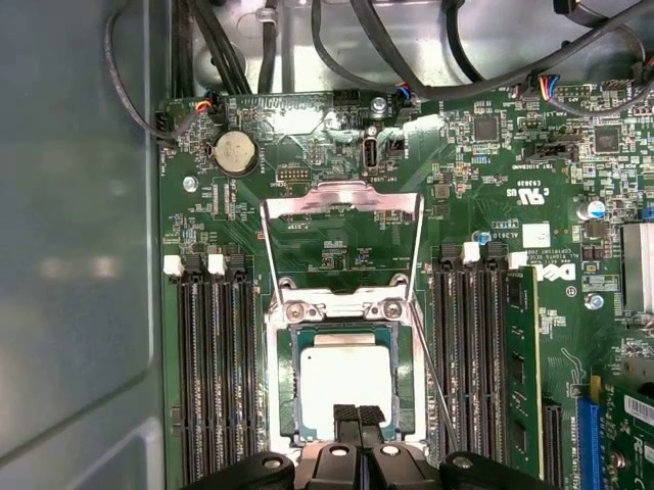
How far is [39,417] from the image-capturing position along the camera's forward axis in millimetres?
121

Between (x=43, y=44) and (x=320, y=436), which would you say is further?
(x=320, y=436)

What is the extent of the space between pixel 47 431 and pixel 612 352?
0.235m

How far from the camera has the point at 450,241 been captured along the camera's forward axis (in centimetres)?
19.7

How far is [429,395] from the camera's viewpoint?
19.4 centimetres

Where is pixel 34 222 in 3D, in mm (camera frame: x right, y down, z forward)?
(-89, -9, 121)

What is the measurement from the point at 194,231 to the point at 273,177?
0.048 meters

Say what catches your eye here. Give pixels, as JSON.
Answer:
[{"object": "cpu cover", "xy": [342, 200]}]

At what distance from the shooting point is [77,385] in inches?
5.49

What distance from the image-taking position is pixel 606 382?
17.8cm

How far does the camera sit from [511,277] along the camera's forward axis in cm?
18.3

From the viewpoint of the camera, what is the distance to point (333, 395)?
18.9 cm

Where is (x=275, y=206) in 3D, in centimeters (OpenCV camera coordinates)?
(-2.0, -1.7, 15.3)

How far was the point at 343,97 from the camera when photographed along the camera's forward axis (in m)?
0.196

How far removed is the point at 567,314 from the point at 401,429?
0.098 m

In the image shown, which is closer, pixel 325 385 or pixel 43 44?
pixel 43 44

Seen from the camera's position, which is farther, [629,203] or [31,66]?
[629,203]

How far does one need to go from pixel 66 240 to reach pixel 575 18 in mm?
229
